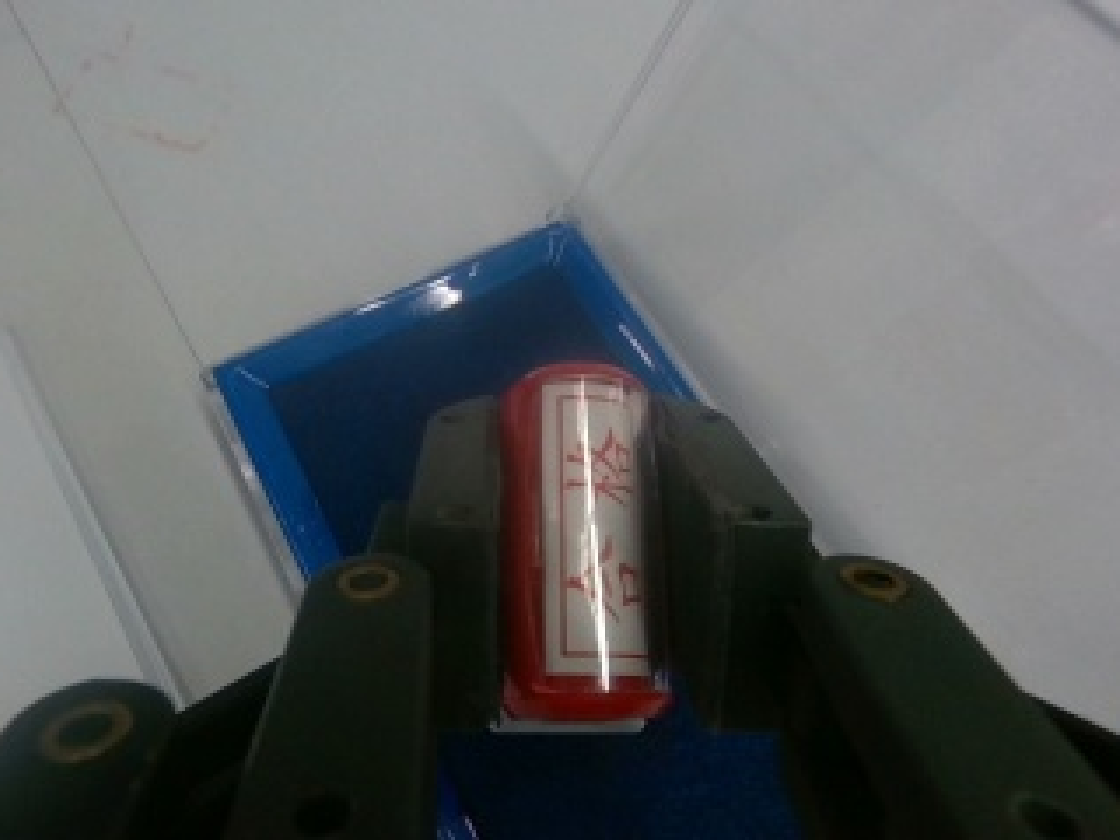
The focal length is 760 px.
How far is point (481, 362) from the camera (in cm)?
15.5
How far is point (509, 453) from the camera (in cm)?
9.4
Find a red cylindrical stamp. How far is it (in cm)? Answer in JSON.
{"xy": [582, 586], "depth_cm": 8.3}
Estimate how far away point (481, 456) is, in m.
0.089
